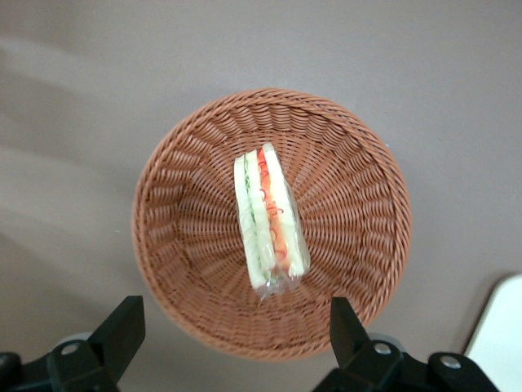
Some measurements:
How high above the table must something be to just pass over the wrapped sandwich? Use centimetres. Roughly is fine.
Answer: 13 cm.
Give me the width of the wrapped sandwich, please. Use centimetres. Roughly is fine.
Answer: 5 cm.
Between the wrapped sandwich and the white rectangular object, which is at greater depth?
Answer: The white rectangular object.
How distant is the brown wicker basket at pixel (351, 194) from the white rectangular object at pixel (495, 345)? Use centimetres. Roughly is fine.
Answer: 27 cm.
